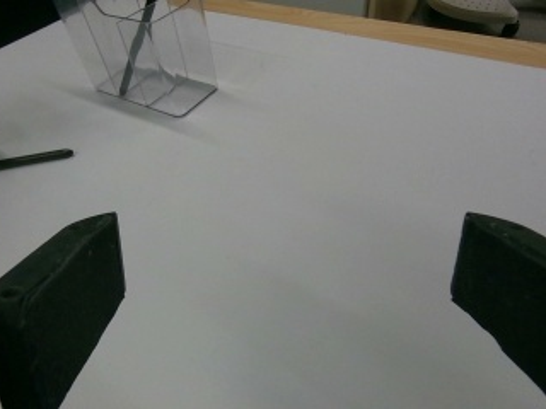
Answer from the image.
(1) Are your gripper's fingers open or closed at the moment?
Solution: Wide open
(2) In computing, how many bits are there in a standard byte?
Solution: Eight bits
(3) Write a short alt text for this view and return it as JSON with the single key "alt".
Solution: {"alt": "View from a robot gripper over a white work surface"}
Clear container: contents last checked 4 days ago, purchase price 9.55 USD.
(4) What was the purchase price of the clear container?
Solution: The clear container cost 9.55 USD.
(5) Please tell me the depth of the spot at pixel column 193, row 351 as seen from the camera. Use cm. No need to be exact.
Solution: 19 cm
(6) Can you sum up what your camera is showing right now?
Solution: Two dark gripper fingers reach over a mostly bare white tabletop with a wooden edge, with a clear container and a dark stick-like object toward the upper left.
